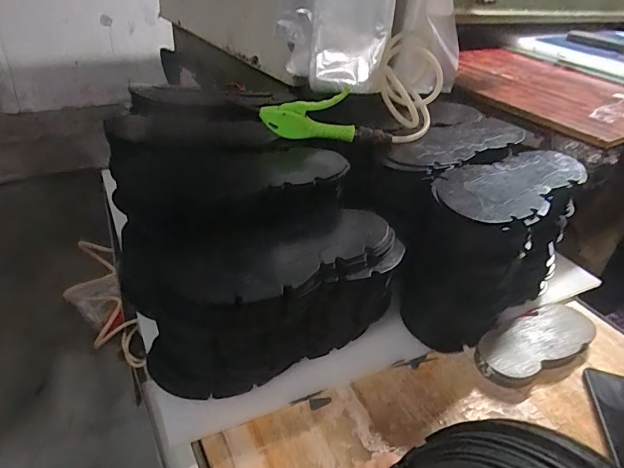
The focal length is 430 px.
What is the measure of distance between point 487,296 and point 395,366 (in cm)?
14.2

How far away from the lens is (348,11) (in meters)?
0.64

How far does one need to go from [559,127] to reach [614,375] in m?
0.43

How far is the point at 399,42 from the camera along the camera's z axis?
2.087 feet

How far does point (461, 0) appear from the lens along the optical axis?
104.3cm

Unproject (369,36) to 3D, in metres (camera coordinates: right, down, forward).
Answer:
(0.085, -0.295, 0.648)

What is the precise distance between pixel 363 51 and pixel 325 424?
1.712 feet

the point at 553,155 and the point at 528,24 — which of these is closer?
the point at 553,155

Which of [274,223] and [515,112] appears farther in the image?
[515,112]

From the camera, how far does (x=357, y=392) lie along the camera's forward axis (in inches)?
19.96

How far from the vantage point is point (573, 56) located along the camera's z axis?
1.17m

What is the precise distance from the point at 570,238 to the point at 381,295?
1704 mm

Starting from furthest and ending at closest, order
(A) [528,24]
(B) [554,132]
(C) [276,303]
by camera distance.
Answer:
(A) [528,24], (B) [554,132], (C) [276,303]

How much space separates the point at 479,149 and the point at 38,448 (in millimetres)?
1295

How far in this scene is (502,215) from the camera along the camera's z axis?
48.5 cm

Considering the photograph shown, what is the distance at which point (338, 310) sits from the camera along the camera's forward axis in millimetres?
487

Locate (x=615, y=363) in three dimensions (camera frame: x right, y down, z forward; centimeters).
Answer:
(40.6, 17.4, 58.2)

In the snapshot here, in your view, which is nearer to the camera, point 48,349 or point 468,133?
point 468,133

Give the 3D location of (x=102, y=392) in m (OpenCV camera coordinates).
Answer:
(-0.606, 0.459, 1.258)

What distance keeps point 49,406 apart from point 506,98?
140.4 cm

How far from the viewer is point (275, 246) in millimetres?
504

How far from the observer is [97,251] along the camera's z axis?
926 millimetres

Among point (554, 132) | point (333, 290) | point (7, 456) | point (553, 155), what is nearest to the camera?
point (333, 290)
